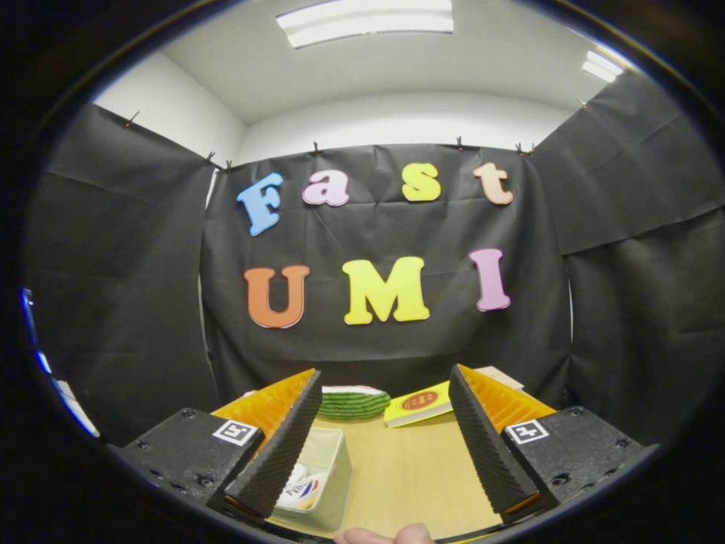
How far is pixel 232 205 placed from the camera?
3.675ft

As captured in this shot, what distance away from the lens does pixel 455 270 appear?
97.7 cm

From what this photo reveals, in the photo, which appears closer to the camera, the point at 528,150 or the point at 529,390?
the point at 529,390

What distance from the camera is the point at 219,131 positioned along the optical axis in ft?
4.11

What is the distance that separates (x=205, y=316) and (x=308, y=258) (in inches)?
24.50

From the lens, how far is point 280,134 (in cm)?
141.7

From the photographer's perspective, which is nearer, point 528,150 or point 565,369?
point 565,369

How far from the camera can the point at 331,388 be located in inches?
27.75

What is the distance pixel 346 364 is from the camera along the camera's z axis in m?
0.92

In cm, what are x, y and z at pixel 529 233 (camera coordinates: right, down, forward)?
(78.2, -21.6, 93.7)

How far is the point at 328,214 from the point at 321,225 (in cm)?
6.8

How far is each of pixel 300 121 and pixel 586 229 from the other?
1.94 meters

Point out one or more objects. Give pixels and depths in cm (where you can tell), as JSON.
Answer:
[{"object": "pale translucent storage box", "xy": [332, 465]}, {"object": "wooden table", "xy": [409, 476]}, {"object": "white shoe", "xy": [303, 487]}, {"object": "yellow book", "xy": [419, 404], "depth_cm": 65.9}]

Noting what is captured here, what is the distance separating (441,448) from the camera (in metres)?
0.46

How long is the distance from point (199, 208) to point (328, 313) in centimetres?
90.3

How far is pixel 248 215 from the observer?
3.619 feet

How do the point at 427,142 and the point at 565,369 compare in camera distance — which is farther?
the point at 427,142

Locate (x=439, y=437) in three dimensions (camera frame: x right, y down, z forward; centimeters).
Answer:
(21.2, 56.0, 52.5)
